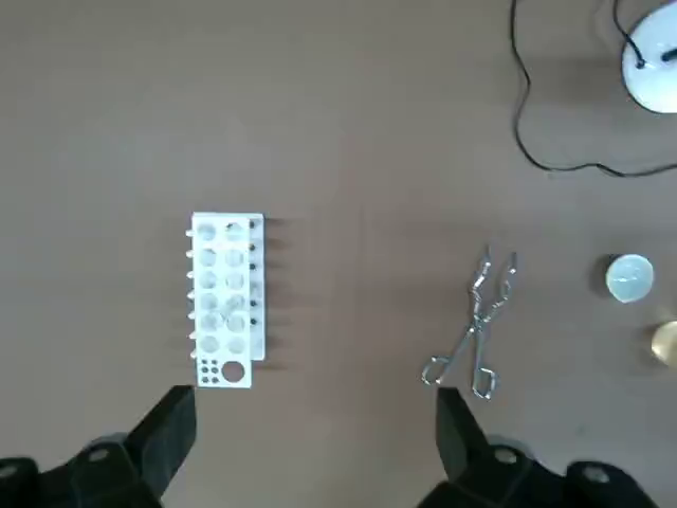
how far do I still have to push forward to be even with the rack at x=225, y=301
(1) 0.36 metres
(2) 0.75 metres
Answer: (1) 0.36 metres
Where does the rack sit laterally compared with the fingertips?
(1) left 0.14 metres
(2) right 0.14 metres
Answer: (1) left 0.14 metres
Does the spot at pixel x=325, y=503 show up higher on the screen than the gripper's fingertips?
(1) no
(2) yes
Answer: (1) no
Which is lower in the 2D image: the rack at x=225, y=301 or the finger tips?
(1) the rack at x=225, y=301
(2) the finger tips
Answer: (2) the finger tips
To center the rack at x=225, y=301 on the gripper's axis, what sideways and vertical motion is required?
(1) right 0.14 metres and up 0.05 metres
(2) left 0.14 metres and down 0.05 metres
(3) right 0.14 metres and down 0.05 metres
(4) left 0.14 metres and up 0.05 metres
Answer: (2) left 0.14 metres and down 0.05 metres
